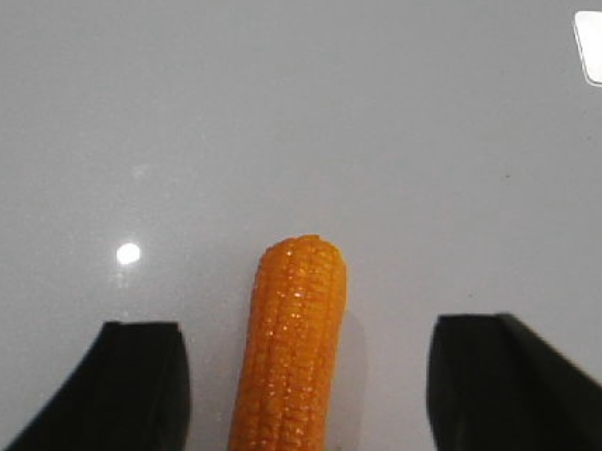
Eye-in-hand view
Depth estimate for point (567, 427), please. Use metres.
roughly 0.09 metres
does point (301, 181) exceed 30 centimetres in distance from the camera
yes
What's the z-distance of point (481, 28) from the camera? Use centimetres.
roughly 48 centimetres
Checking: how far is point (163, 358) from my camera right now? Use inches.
roughly 4 inches
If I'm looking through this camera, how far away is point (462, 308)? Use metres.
roughly 0.36 metres
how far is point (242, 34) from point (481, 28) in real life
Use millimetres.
roughly 166 millimetres
